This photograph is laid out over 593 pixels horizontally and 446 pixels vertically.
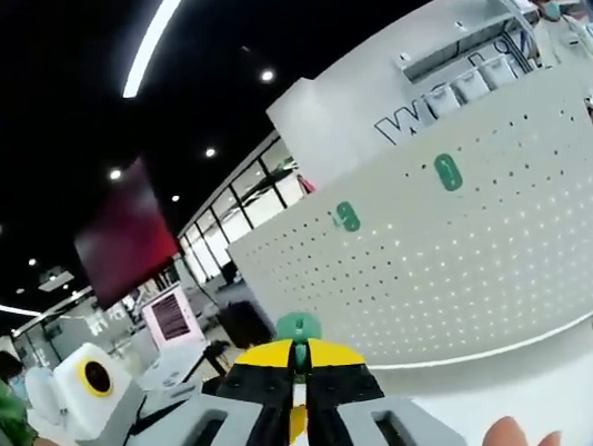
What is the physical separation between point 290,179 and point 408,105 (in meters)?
2.347

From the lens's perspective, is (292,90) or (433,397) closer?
(433,397)

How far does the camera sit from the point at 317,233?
37.3cm

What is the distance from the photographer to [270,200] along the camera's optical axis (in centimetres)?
436.6

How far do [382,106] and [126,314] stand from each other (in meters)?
6.051

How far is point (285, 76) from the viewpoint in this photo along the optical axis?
2.675 meters

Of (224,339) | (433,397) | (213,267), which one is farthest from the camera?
(213,267)

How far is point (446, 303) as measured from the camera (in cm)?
27.8

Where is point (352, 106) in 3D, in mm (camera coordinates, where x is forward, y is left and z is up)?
(2450, -648, 1368)

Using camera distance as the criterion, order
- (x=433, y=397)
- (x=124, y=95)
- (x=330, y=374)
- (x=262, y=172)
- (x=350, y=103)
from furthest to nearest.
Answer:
(x=262, y=172), (x=350, y=103), (x=124, y=95), (x=433, y=397), (x=330, y=374)

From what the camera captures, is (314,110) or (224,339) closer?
(314,110)

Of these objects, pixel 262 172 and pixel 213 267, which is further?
pixel 213 267

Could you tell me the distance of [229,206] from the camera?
498.4 centimetres

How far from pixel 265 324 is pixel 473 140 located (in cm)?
267.5

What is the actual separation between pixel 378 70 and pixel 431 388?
2.836 metres

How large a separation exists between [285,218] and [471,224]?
0.288 meters

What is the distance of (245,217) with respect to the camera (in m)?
4.820

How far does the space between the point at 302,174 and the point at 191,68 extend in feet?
6.169

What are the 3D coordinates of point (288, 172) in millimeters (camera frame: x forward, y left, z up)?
(3958, 143, 855)

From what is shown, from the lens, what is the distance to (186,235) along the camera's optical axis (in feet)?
18.855

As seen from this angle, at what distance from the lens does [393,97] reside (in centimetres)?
217.0

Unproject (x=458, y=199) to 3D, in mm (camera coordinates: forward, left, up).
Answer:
(233, -194, 30)

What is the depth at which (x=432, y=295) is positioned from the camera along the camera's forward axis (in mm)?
289
